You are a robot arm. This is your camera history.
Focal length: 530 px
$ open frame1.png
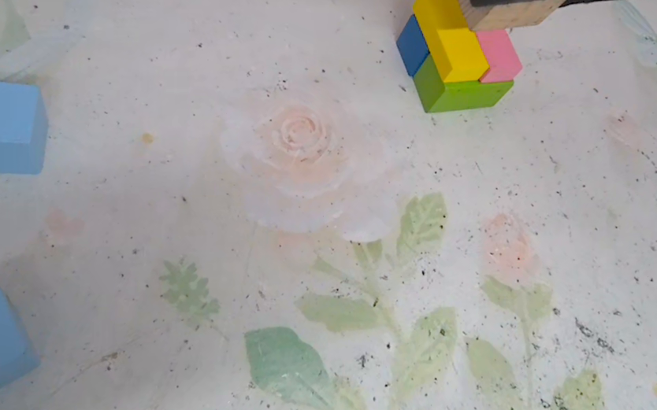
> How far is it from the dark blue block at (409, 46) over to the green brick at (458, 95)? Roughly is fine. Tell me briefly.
Close to 49 millimetres.
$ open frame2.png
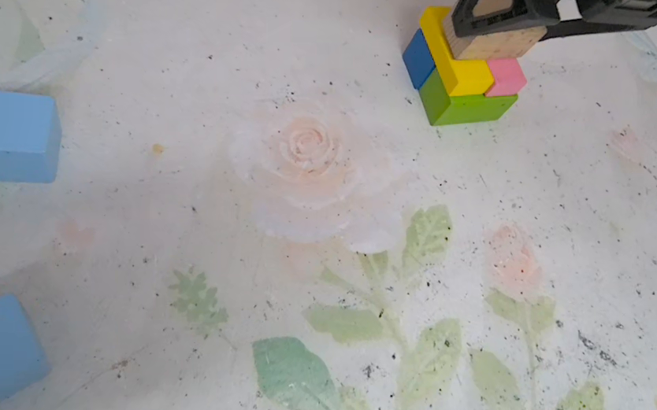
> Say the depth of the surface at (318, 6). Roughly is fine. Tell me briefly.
Close to 382 millimetres.
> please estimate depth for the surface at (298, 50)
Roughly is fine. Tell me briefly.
361 millimetres from the camera.
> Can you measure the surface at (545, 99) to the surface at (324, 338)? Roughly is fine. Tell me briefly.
Estimated: 267 millimetres.
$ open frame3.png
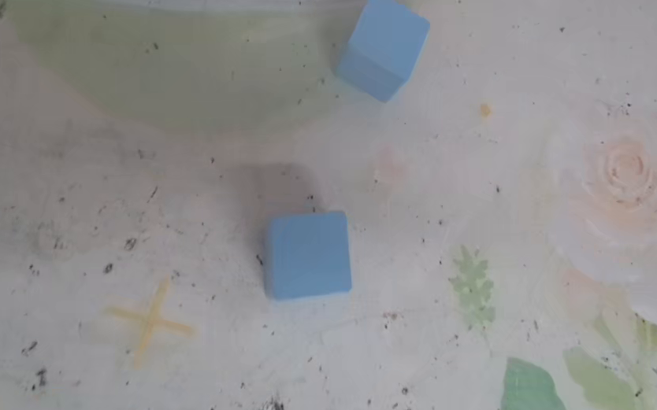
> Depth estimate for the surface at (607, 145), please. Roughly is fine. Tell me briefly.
274 millimetres, roughly.
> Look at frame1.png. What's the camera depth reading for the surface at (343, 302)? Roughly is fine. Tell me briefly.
It's 297 millimetres away.
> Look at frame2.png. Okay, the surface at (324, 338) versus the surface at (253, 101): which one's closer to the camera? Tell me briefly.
The surface at (324, 338).
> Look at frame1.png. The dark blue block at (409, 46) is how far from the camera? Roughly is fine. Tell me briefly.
The dark blue block at (409, 46) sits about 369 millimetres away.
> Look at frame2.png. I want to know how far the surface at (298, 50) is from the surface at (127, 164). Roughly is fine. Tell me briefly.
Looks like 134 millimetres.
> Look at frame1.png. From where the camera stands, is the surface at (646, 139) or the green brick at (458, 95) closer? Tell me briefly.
The green brick at (458, 95) is closer to the camera.
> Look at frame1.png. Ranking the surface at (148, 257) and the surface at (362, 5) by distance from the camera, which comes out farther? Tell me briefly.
The surface at (362, 5).
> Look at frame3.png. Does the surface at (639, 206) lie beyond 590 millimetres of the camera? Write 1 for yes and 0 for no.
0
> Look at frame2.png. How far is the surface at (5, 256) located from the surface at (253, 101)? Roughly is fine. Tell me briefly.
~150 millimetres
